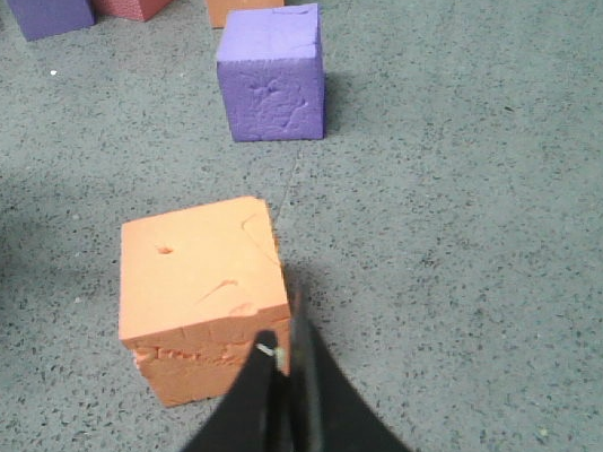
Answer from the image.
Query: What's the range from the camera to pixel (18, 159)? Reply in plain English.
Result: Depth: 0.368 m.
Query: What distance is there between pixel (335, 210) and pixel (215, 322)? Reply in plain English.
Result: Around 0.128 m.
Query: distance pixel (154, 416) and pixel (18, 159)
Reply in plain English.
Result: Somewhere around 0.219 m.
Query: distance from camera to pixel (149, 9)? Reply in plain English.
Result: Maybe 0.475 m.
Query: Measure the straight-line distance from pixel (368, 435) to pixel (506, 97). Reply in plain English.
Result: 0.333 m
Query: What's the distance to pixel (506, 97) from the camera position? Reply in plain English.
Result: Maybe 0.364 m.
